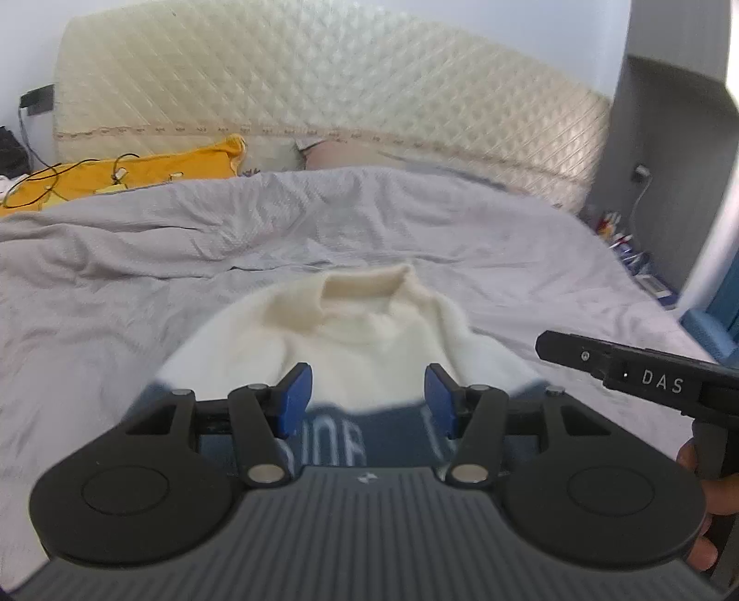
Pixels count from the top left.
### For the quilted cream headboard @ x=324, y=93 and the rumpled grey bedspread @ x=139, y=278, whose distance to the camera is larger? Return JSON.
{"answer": "quilted cream headboard"}

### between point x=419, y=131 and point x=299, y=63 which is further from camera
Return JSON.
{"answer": "point x=419, y=131"}

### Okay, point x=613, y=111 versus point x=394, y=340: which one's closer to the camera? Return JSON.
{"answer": "point x=394, y=340"}

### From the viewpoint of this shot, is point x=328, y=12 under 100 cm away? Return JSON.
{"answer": true}

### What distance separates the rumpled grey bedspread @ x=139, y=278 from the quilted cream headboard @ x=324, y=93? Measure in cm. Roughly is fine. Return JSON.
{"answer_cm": 62}

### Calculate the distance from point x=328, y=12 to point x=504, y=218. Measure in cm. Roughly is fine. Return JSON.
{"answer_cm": 67}

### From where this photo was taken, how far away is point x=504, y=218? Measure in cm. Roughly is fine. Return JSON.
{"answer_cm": 70}

